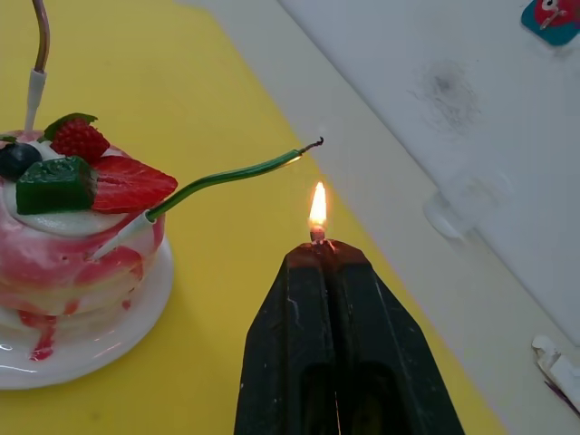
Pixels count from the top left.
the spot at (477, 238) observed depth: 0.520 metres
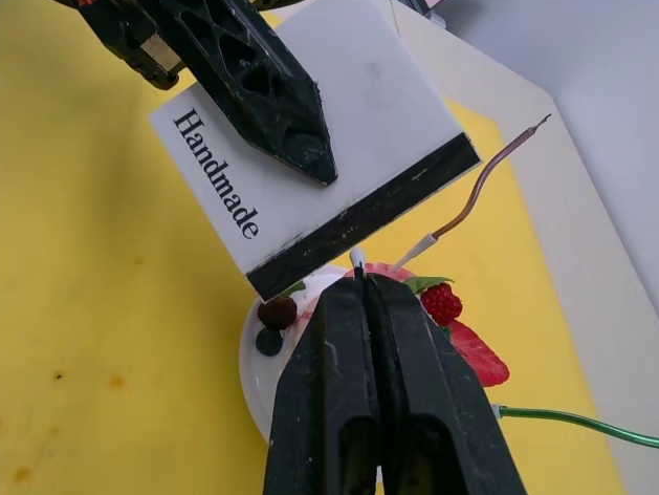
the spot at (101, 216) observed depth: 0.207 metres
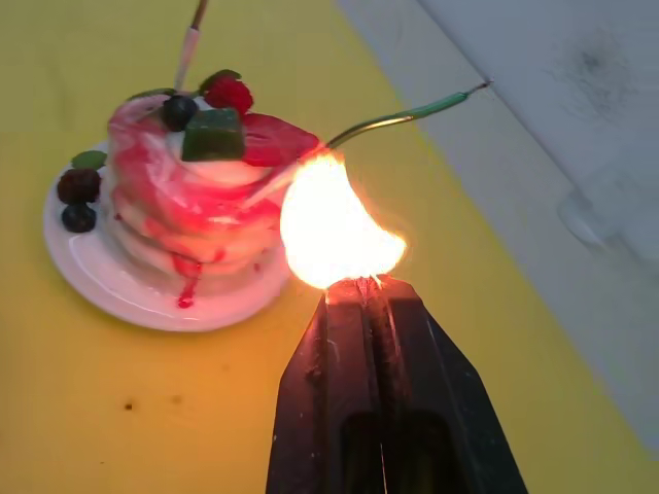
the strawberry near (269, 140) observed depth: 0.162 metres
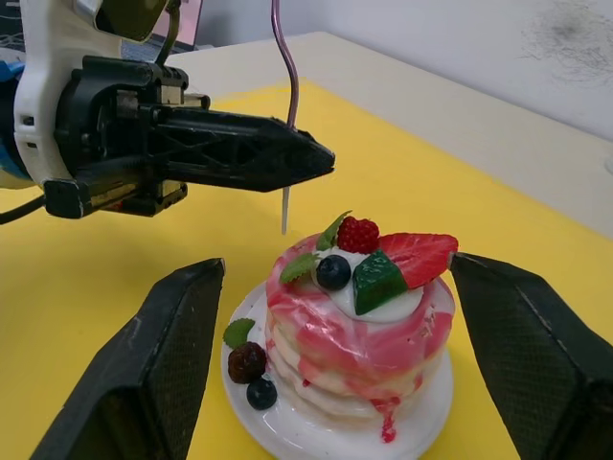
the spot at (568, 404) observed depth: 0.060 metres
